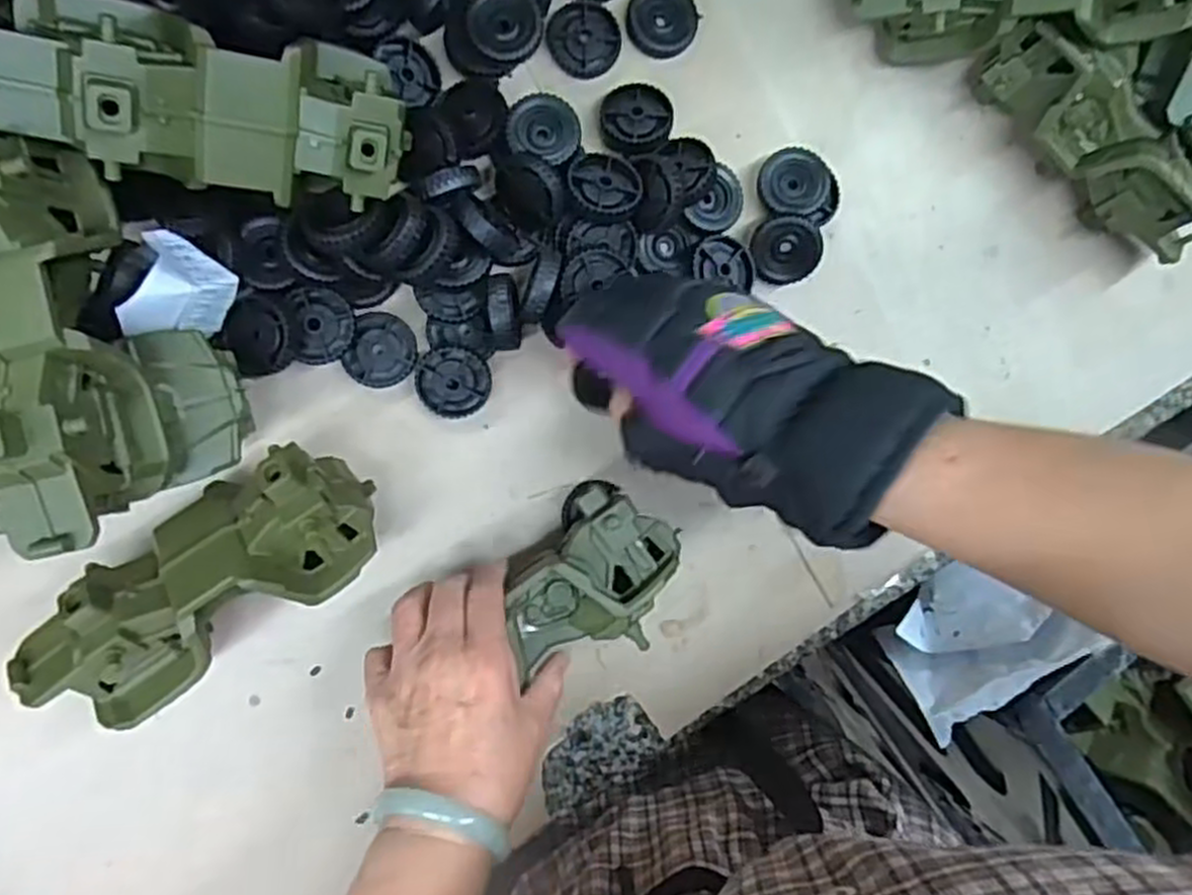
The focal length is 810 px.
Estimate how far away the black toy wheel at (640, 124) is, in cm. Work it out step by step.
Edges: (598, 119), (673, 119)
Real size ≈ 4.6 cm
Size in pixels = 673 − 598 = 75 px
Depth = focal length × real size ÷ size in pixels = 810 × 4.6 ÷ 75 = 49.7 cm
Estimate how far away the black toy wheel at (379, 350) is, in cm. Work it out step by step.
Edges: (379, 311), (379, 389)
Real size ≈ 4.6 cm
Size in pixels = 389 − 311 = 78 px
Depth = focal length × real size ÷ size in pixels = 810 × 4.6 ÷ 78 = 47.8 cm
